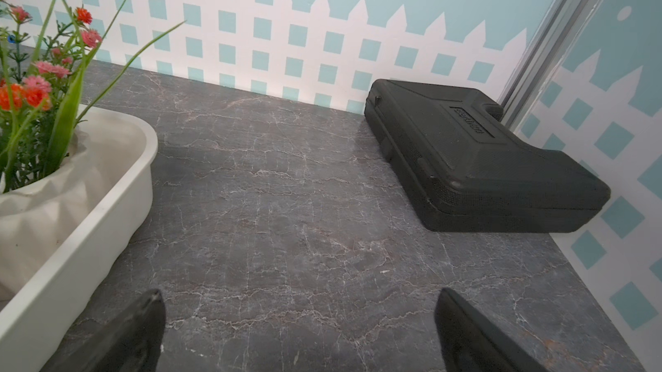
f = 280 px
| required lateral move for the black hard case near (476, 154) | Right. |
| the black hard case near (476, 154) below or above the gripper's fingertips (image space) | Above. |
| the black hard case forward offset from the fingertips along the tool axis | 7.7 inches. |
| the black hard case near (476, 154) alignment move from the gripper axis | Right: 7.1 inches; down: 1.6 inches. |
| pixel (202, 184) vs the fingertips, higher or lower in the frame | Higher. |
